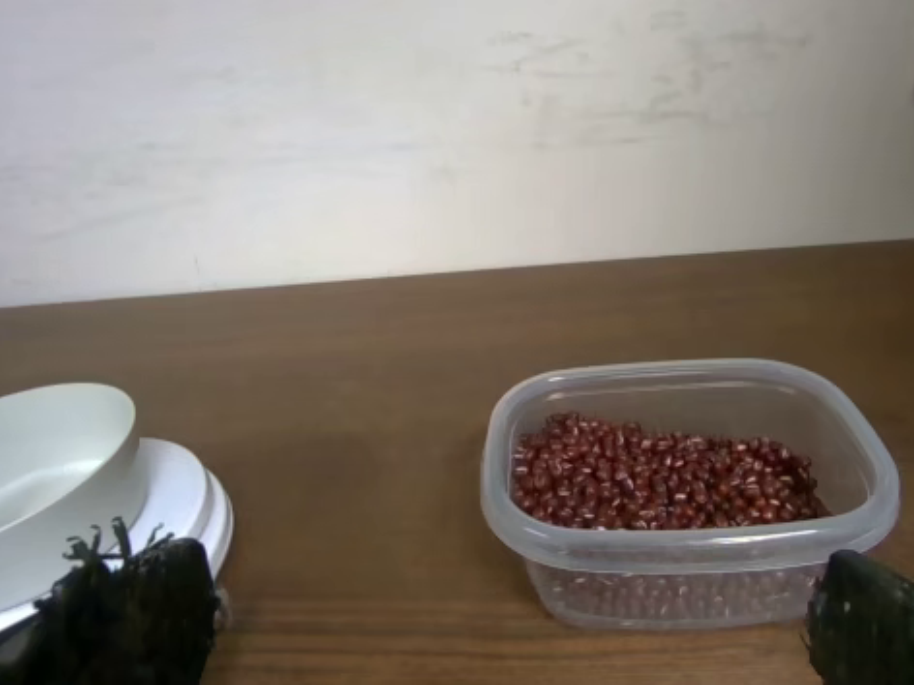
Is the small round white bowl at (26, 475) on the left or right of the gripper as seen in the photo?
left
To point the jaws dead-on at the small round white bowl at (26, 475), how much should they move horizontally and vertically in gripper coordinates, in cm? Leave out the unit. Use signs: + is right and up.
-26.2, -12.6
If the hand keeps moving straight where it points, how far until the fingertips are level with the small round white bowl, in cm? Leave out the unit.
19.6
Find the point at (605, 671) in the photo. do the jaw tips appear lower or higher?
higher
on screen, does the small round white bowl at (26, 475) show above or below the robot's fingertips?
above
